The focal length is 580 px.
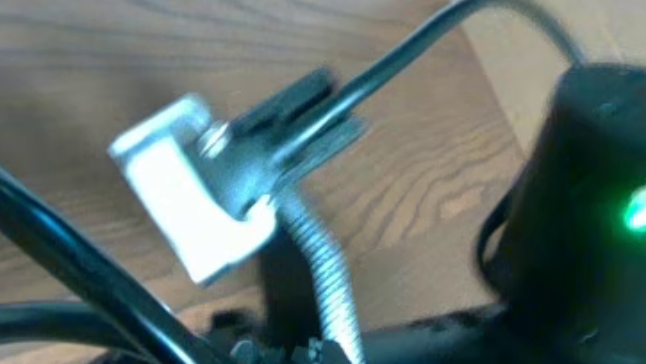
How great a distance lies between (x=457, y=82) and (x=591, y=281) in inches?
26.68

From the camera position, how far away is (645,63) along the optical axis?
0.72m

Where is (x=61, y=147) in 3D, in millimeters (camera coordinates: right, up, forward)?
(-165, 22, 354)

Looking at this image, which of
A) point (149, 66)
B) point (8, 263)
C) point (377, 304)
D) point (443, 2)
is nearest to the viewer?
point (8, 263)

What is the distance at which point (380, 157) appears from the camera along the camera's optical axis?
23.43 inches

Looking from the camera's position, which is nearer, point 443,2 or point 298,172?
point 298,172

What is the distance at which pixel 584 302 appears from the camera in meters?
0.14

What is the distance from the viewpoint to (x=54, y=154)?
34.8 cm

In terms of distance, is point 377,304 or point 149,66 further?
point 377,304

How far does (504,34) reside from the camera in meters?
0.83

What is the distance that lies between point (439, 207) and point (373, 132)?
114mm

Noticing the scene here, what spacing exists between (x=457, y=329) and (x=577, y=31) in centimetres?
70.8

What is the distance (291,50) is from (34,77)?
0.26 meters

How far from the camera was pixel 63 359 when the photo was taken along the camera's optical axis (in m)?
0.31

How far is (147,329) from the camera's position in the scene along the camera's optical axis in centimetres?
7.2

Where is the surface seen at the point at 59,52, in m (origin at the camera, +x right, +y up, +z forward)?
(-0.177, 0.087, 0.377)

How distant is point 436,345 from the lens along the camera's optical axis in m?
0.16

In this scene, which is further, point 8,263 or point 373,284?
point 373,284

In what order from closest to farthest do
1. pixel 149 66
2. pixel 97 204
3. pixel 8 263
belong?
pixel 8 263
pixel 97 204
pixel 149 66

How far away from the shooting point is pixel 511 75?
2.738 ft

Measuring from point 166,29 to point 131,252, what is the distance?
0.622 feet

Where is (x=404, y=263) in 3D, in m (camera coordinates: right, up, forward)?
(0.076, -0.077, 0.560)

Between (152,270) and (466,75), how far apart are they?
1.897ft
